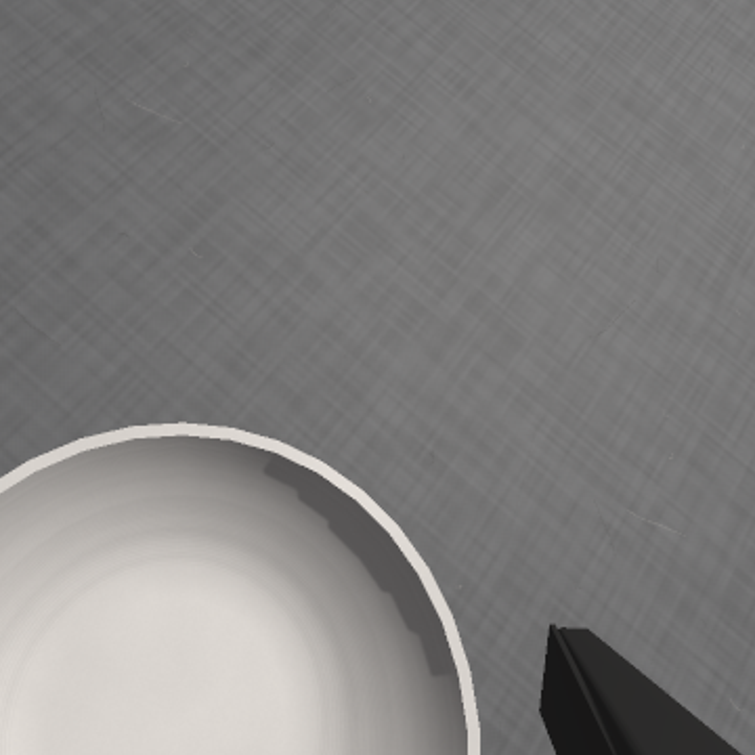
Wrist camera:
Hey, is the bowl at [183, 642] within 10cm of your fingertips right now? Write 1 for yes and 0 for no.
1

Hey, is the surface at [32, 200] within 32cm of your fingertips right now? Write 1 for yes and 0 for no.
1

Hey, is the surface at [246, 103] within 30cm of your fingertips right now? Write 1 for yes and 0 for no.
1

